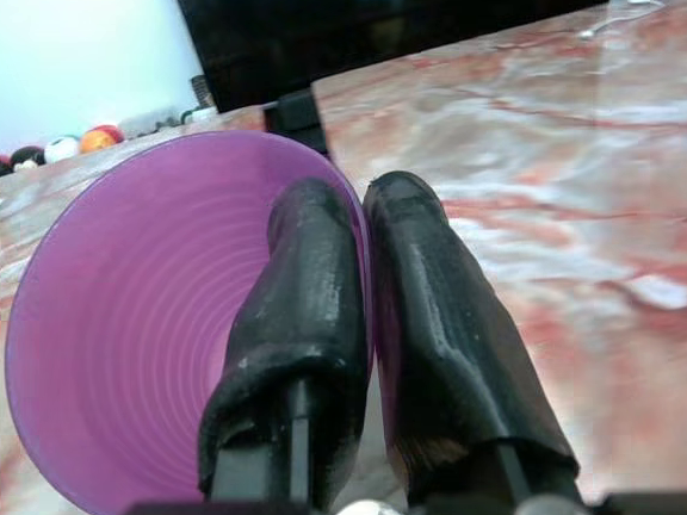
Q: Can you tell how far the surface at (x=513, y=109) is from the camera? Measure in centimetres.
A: It's roughly 50.0 centimetres from the lens.
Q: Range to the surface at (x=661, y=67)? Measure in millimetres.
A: Close to 507 millimetres.
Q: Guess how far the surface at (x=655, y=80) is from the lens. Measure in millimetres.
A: That's 474 millimetres.
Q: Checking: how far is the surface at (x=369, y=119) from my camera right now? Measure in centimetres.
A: That's 58.2 centimetres.
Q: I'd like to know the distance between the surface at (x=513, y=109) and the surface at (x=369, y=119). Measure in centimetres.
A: Somewhere around 16.8 centimetres.
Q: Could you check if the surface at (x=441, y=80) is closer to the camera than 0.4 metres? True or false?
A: False.
